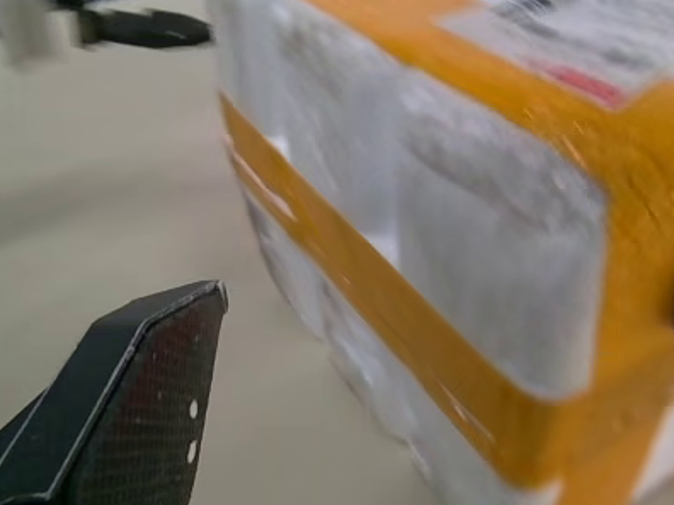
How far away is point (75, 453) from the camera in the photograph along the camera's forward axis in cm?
6.0

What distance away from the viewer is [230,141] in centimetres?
33.8

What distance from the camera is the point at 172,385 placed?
3.14 inches

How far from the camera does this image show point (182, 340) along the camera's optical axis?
0.084 meters

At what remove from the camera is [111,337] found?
74 millimetres

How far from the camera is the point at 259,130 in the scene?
0.984ft

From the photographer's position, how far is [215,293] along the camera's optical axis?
98 millimetres

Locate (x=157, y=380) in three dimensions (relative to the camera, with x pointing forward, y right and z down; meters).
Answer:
(0.076, -0.020, 0.014)

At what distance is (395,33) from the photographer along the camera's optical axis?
0.642 feet

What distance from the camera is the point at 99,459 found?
6.3cm
